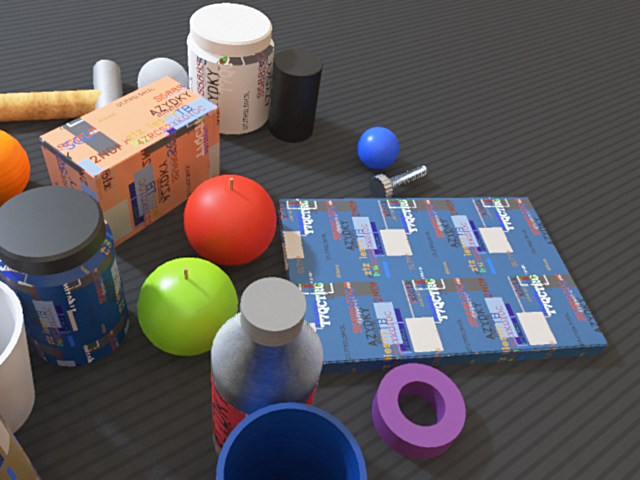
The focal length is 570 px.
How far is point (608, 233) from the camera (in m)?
0.539
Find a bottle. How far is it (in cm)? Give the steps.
Position in the image: (263, 356)
Endpoints: (212, 367), (321, 365)
Size in the image = √((321 − 212)² + (367 − 365)²) = 109 px
Real size ≈ 5.4 cm
Distance from the camera = focal length × real size / size in the image = 570 × 5.4 / 109 = 28.2 cm
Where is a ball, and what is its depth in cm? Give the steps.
Position in the image: (378, 148)
Endpoints: (363, 162), (392, 133)
Size in the image = √((392 − 363)² + (162 − 133)²) = 41 px
Real size ≈ 3.8 cm
Distance from the camera = focal length × real size / size in the image = 570 × 3.8 / 41 = 52.8 cm
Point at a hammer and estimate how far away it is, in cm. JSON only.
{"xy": [65, 100], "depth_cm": 53.2}
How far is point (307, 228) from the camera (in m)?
0.473
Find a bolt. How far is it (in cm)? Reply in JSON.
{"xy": [386, 186], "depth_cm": 51.2}
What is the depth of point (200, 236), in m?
0.416
